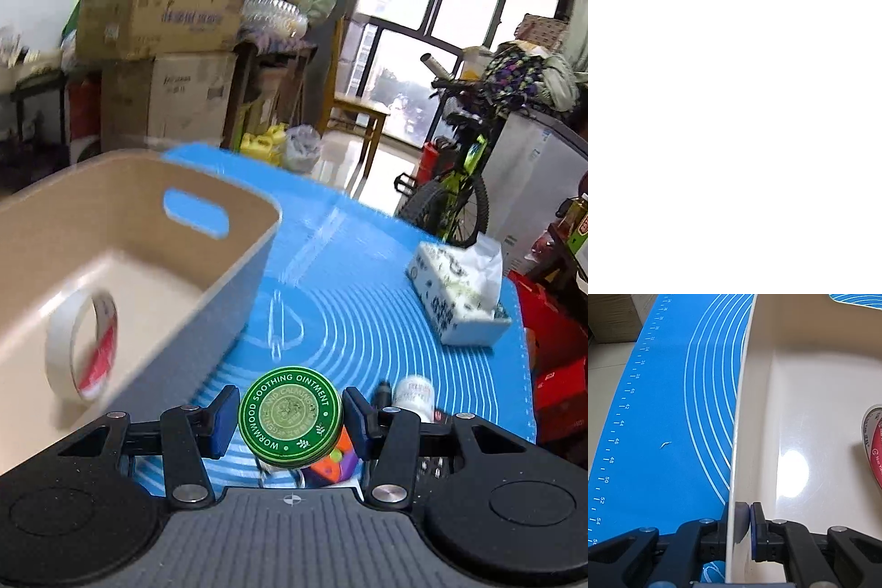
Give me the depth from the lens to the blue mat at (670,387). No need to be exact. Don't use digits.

Twenty-eight centimetres.

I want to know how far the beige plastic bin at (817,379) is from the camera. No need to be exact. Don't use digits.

Twenty-six centimetres.

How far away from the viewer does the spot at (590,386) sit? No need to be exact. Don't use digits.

Eighty-nine centimetres.

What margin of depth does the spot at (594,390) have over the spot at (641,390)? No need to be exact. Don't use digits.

Sixty centimetres.

